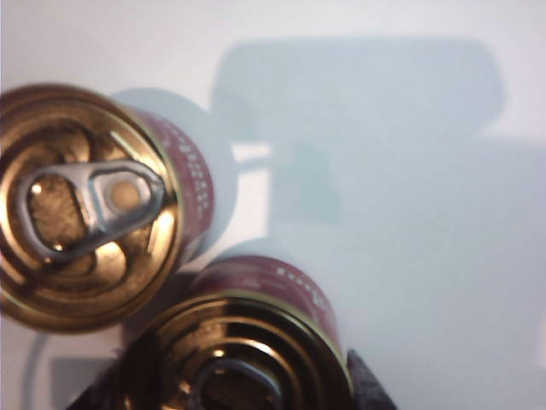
Prompt: Can you tell if the spot at pixel (207, 318) is closer to the camera than the spot at pixel (407, 142)?
Response: Yes.

Prompt: The spot at pixel (144, 170) and the spot at pixel (328, 141): how much farther off is the second one? I need it in centimeters.
Response: 3.2 cm.

Prompt: Distance, the spot at pixel (328, 141) to the spot at pixel (95, 266)? I need it in centimeters.
Response: 7.1 cm.

Prompt: What distance is there between the spot at pixel (128, 165) and the spot at pixel (207, 318)? I need it in centimeters.
Response: 3.7 cm.

Prompt: Is the gap between the camera and the spot at pixel (465, 134) smaller than 5 cm?
Response: No.

Prompt: Find the distance between the spot at pixel (128, 165) and the camera. I need it in centimeters.
Response: 8.3 cm.

Prompt: Give the depth of the spot at pixel (95, 266) relative to the camera. I need it in centimeters.
Response: 8.8 cm.

